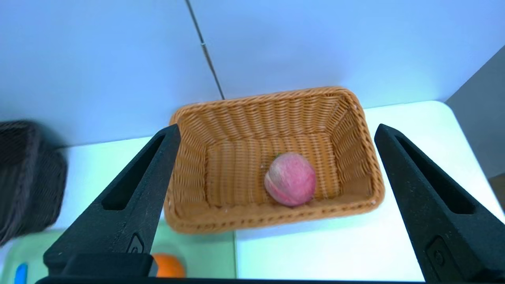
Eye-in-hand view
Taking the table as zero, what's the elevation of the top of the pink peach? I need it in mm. approx. 88 millimeters
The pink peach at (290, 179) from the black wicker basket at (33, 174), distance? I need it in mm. approx. 382 millimeters
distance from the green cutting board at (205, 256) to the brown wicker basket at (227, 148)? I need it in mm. approx. 181 millimeters
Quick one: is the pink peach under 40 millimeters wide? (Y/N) N
